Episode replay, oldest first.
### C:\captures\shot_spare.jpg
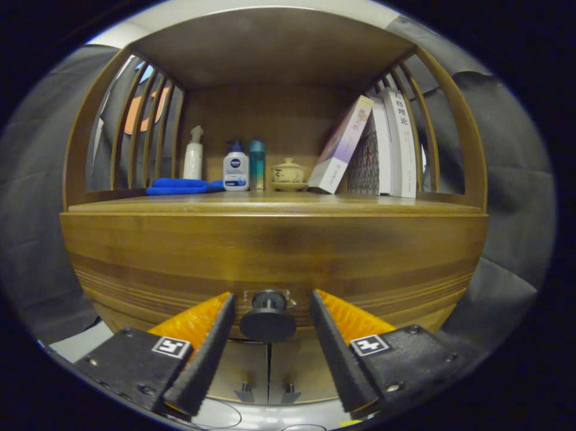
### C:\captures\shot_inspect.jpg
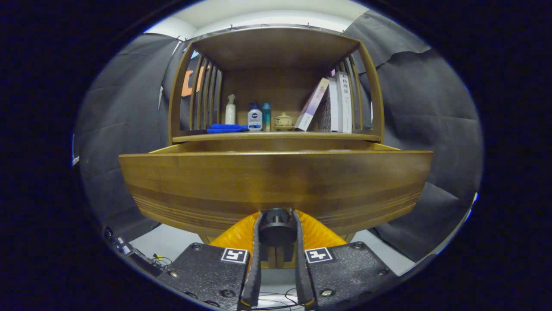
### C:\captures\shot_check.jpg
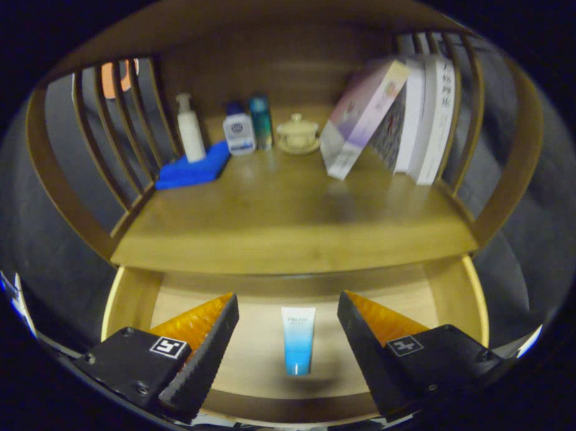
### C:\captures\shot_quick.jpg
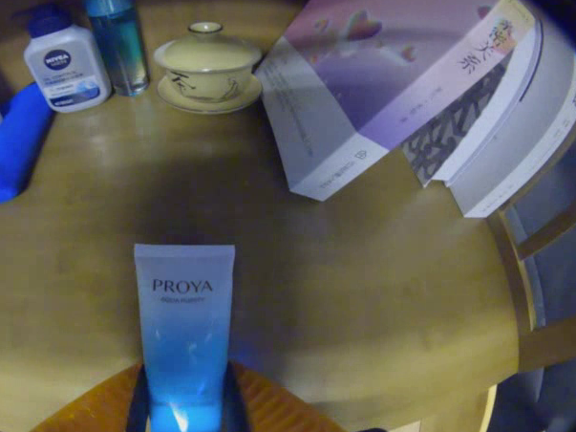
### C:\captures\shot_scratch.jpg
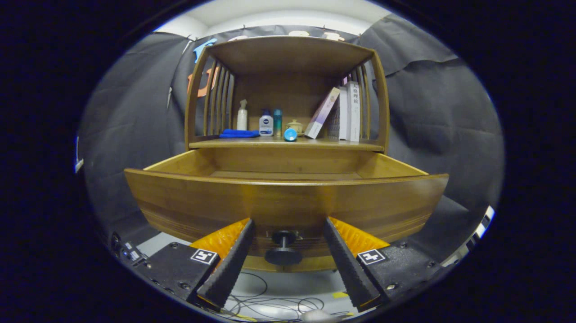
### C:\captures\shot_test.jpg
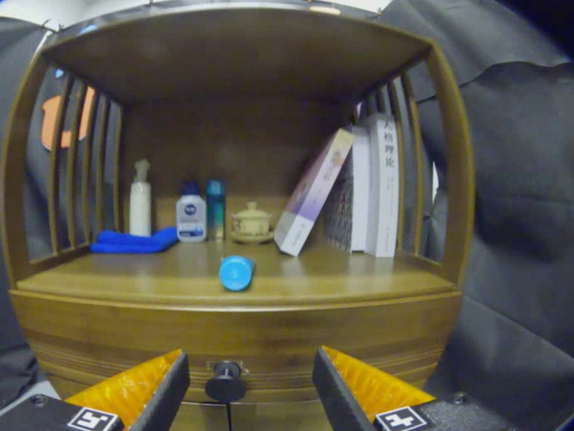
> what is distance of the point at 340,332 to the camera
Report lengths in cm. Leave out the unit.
23.3
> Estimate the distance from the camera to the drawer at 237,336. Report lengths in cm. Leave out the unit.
21.9
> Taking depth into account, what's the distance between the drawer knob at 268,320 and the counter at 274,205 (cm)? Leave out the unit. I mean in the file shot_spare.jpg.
9.0
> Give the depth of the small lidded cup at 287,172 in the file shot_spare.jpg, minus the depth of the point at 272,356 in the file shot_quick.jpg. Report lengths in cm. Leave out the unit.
25.0
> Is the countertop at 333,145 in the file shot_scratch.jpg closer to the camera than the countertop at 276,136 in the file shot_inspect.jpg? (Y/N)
N.
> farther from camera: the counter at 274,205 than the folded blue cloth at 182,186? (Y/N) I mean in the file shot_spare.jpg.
N.
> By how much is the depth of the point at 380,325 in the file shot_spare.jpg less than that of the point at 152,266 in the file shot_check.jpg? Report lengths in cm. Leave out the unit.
12.6
